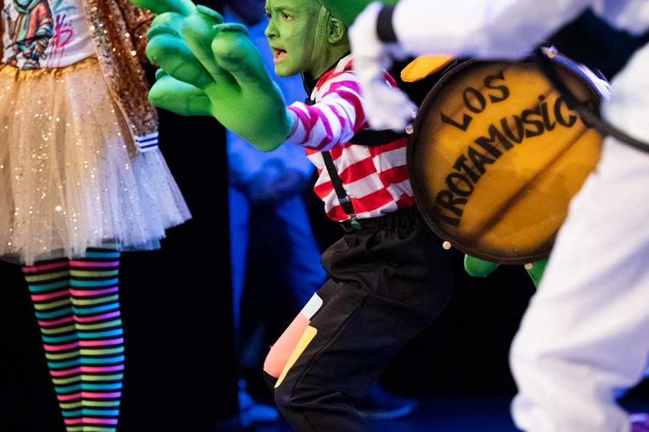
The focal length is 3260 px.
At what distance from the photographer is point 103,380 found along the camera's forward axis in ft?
25.4

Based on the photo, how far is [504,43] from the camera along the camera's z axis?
412 centimetres

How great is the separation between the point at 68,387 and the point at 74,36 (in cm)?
85

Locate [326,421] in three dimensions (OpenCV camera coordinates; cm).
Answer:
(0, 39, 619)

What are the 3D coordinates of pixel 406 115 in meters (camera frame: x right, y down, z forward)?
(0.11, -0.14, 4.40)

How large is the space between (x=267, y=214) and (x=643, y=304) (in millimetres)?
7813

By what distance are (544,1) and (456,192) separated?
6.45ft

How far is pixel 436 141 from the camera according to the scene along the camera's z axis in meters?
6.05

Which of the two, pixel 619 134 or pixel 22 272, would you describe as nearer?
pixel 619 134

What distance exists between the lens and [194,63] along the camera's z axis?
5.47 m

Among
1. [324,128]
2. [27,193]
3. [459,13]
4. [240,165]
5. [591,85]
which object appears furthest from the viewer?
[240,165]

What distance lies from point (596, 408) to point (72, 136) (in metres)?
3.62

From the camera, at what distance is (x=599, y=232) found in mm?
4115

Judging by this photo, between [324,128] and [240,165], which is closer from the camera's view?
[324,128]

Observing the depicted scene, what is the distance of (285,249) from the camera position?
470 inches

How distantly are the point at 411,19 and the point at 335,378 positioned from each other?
7.04ft

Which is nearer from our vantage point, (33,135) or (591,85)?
(591,85)

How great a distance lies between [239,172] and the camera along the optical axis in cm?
1139

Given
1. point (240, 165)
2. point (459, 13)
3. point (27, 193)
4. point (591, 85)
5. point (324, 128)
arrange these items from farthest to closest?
point (240, 165), point (27, 193), point (324, 128), point (591, 85), point (459, 13)

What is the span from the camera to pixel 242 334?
1234cm

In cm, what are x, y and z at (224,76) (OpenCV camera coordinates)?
(-17, -23, 544)

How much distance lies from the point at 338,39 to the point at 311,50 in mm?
59

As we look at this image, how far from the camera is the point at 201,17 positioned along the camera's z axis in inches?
218
